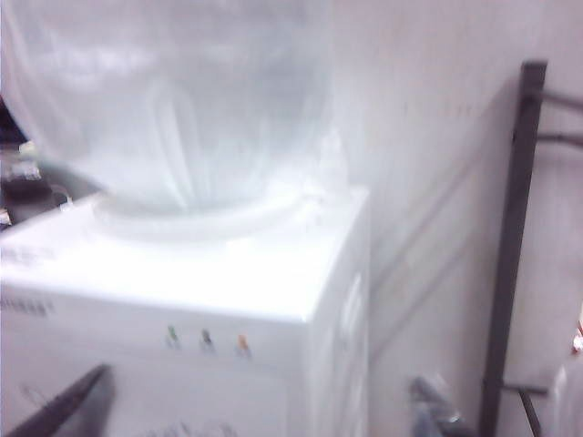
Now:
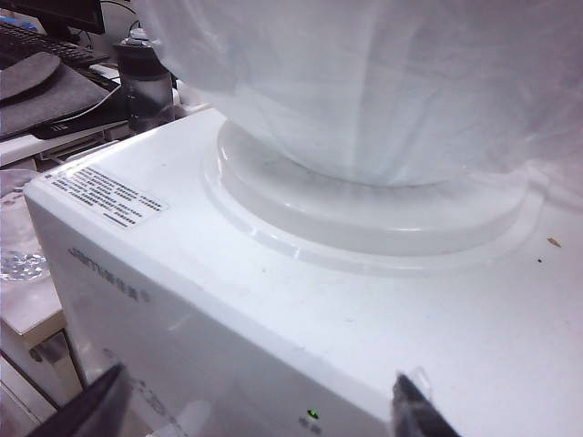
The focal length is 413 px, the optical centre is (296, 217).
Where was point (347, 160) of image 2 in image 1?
[172, 184]
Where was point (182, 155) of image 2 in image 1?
[67, 225]
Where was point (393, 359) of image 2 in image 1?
[213, 279]
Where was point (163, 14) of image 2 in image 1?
[39, 120]
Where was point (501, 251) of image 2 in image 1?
[286, 225]
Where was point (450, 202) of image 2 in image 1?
[250, 204]
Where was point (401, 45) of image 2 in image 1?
[166, 108]
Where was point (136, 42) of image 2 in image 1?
[18, 177]
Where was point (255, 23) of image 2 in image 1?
[91, 110]
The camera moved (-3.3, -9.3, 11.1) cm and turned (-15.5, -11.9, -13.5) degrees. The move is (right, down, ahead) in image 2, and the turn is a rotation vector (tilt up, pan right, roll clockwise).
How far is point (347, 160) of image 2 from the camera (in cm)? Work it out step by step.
Match in image 1: (172, 184)
Lens distortion: small
Corrected for the turn = (172, 184) rotated by (15.5, 11.9, 13.5) degrees = (281, 51)
Shift in y = 51 − 160 = -109 px
Pixels from centre = 51 − 217 = -166 px
Depth = (focal length × move down − pixels from centre × move ahead) / shift = (413 × (-9.3) − (-166) × 11.1) / (-109) = (-3840.9 − (-1842.6)) / (-109) = -1998.3 / (-109) = 18.3 cm
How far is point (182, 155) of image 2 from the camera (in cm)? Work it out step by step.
Match in image 1: (67, 225)
Lens distortion: small
Corrected for the turn = (67, 225) rotated by (15.5, 11.9, 13.5) degrees = (178, 73)
Shift in y = 73 − 155 = -82 px
Pixels from centre = 73 − 217 = -144 px
Depth = (focal length × move down − pixels from centre × move ahead) / shift = (413 × (-9.3) − (-144) × 11.1) / (-82) = (-3840.9 − (-1598.4)) / (-82) = -2242.5 / (-82) = 27.3 cm
